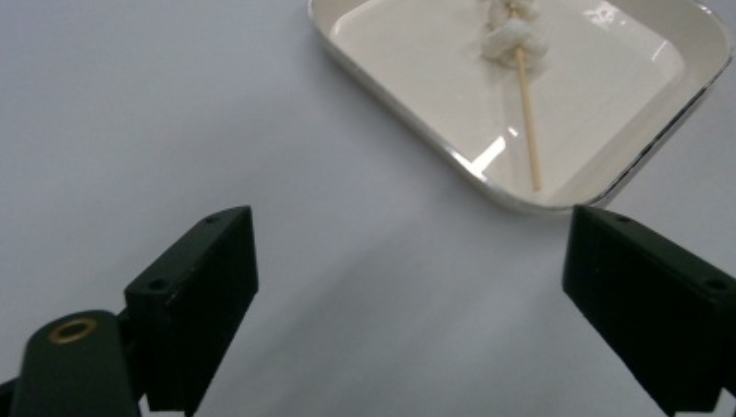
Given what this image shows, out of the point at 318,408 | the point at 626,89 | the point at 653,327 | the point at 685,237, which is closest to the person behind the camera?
the point at 653,327

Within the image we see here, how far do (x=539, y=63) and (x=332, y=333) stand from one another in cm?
15.3

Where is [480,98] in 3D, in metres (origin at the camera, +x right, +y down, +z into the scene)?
(0.050, -0.049, 0.177)

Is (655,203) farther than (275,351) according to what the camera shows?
Yes

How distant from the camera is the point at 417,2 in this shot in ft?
0.66

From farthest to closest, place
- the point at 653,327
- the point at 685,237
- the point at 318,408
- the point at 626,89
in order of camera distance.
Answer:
the point at 626,89, the point at 685,237, the point at 318,408, the point at 653,327

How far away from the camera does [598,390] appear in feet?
0.42

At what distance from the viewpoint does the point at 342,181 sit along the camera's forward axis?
159 mm

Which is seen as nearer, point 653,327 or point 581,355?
point 653,327

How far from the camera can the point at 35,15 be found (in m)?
0.19

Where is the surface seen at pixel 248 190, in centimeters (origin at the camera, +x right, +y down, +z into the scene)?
(-4.7, -0.7, 15.5)

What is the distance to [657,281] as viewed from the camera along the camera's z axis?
71 millimetres

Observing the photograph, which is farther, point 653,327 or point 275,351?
point 275,351

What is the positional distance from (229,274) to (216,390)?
63mm

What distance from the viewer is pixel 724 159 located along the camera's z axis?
0.560 ft

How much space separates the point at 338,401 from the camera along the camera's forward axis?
0.12 metres

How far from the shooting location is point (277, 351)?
0.13 m

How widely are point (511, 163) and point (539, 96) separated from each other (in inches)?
1.57

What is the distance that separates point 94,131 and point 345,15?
12.4cm

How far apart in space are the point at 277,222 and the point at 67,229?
77 millimetres

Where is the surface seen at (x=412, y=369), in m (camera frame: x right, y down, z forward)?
(0.014, 0.052, 0.130)

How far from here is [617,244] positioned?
8.1cm

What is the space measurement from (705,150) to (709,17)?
0.210ft
